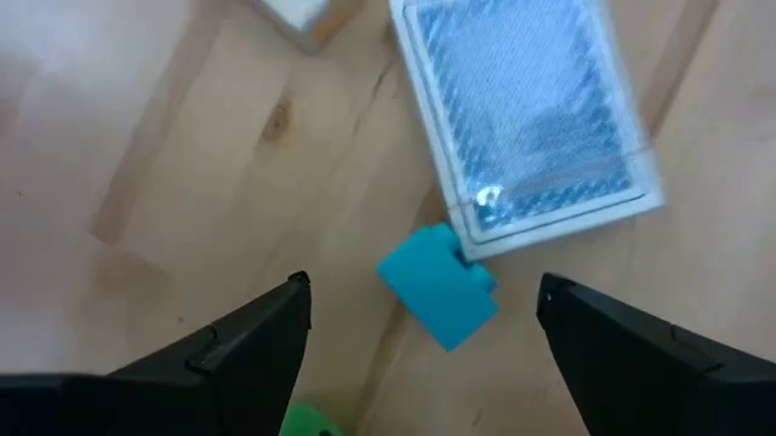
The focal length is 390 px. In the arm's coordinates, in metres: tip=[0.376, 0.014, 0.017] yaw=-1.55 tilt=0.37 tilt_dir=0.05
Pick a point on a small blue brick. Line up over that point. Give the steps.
Small blue brick: at (443, 286)
Going straight down, the gripper lands at: (427, 290)
Offset right in the image ≈ 0.004 m
Offset up in the image ≈ 0.001 m
Image right, in the arm's axes = (cos(yaw), sin(yaw)) = (cos(-1.55), sin(-1.55)) = (0.021, -1.000)
Image up, in the arm's axes = (-sin(yaw), cos(yaw)) = (1.000, 0.021)
Move = offset right · image right + offset up · image up = 0.004 · (0.021, -1.000) + 0.001 · (1.000, 0.021) = (0.001, -0.004) m
Target = tip + move = (0.376, 0.014) + (0.001, -0.004) = (0.377, 0.010) m
Length of the move = √(0.001² + (-0.004)²) = 0.004 m
Lined up before the move (within 0.02 m)? 0.004 < 0.02, so yes
